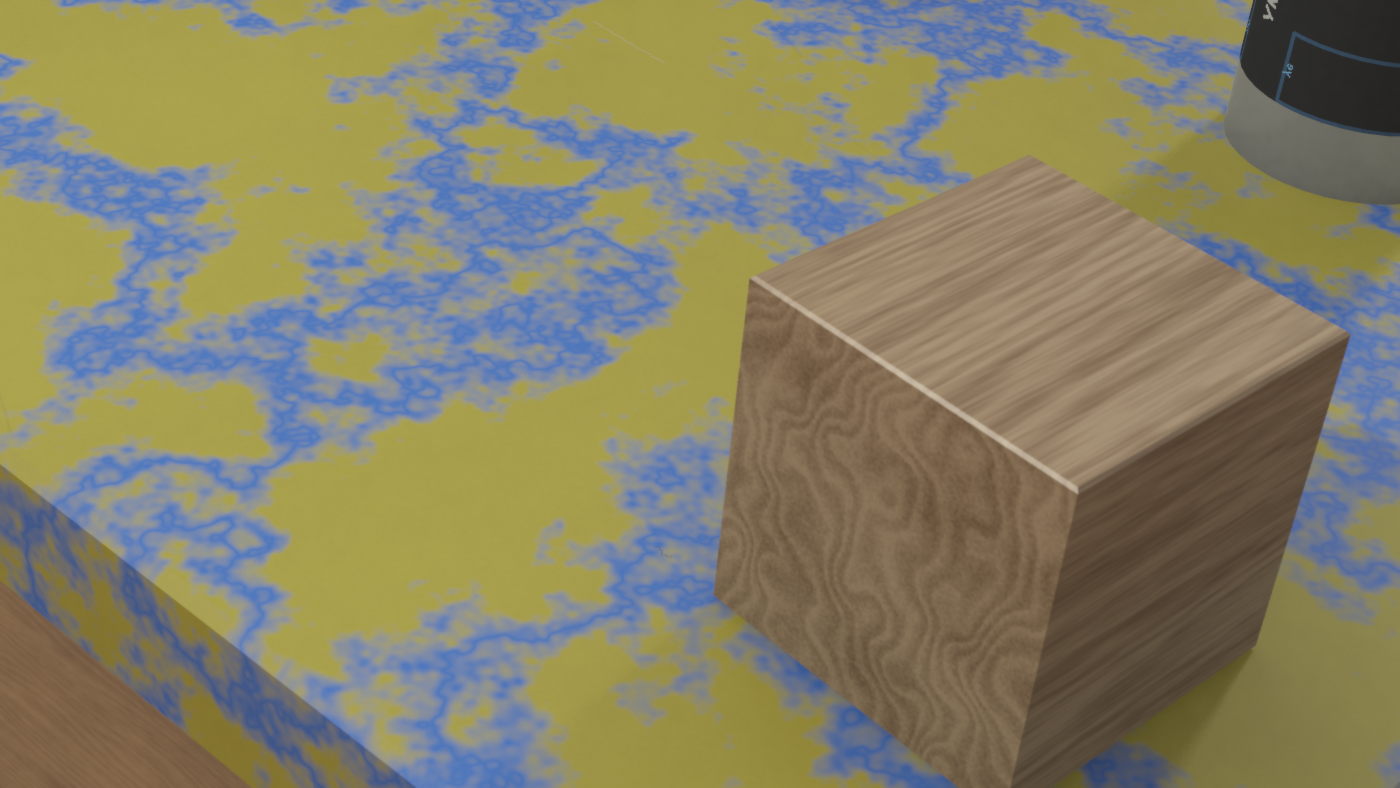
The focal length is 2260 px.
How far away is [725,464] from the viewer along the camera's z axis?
1.157 ft

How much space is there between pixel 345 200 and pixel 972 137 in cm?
12.4

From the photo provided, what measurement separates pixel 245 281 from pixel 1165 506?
171mm

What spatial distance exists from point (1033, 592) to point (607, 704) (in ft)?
0.213

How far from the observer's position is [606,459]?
0.351 meters

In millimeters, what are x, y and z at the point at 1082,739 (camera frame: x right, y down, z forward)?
(51, 46, 300)

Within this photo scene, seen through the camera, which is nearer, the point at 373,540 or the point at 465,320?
the point at 373,540

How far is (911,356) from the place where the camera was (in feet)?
0.926

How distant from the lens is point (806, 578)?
0.308 meters

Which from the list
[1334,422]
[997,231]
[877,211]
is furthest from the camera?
[877,211]

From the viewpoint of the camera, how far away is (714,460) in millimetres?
353

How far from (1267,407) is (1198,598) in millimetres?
31

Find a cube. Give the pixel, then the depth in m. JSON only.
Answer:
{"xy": [1016, 469], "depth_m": 0.269}

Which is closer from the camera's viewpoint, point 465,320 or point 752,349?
point 752,349

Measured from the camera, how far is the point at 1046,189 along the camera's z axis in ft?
1.045

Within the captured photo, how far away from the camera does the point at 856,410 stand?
0.288m

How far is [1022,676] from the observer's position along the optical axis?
0.925 ft

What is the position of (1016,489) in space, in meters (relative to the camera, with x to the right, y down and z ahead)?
(0.038, 0.011, 0.271)
